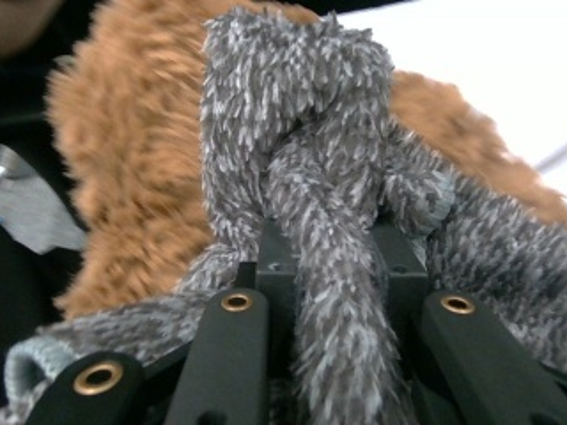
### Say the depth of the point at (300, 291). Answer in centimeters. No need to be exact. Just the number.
8

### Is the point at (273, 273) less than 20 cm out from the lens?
yes

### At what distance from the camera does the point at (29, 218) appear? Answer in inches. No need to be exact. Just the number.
47

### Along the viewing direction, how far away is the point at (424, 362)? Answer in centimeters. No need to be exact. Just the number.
7

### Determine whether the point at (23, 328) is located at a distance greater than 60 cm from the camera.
no

